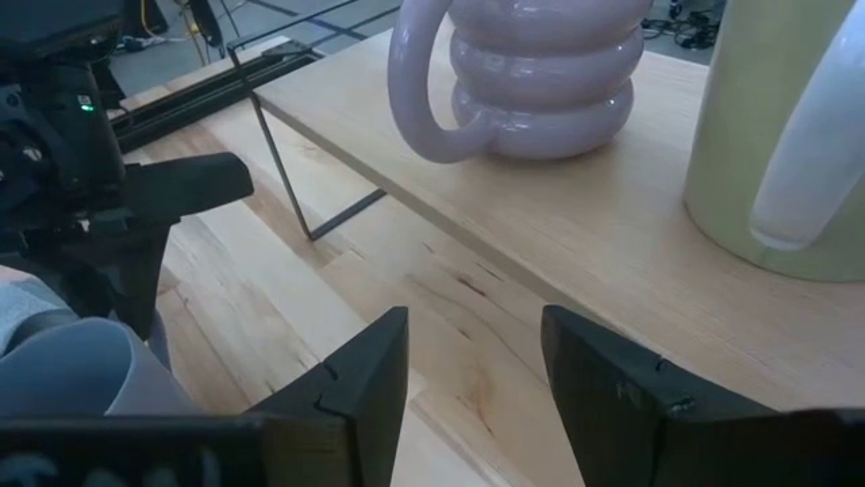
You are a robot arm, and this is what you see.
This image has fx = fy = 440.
the ribbed lavender mug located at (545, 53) lateral side relative to the gripper ... right
end effector to the ribbed lavender mug axial ... 9.8 cm
Fingers up or down in cam image for the ribbed lavender mug ... up
